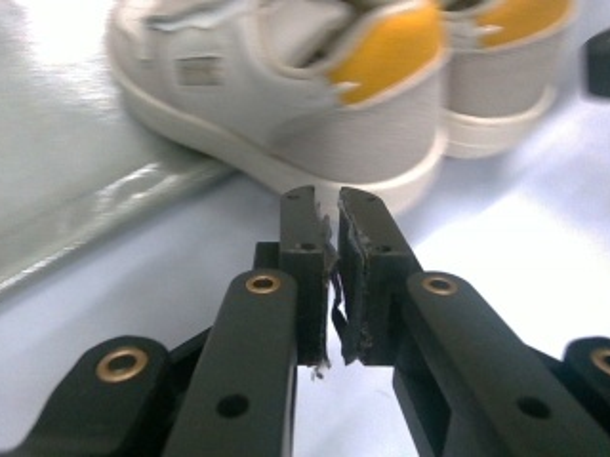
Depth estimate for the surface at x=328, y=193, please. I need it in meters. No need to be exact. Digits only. 0.14
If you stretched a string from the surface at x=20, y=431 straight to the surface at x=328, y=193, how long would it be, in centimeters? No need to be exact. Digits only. 13
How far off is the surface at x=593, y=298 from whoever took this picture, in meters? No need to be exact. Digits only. 0.17
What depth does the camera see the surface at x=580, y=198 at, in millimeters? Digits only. 197
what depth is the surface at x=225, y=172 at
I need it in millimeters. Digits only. 182
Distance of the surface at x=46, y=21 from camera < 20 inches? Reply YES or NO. YES
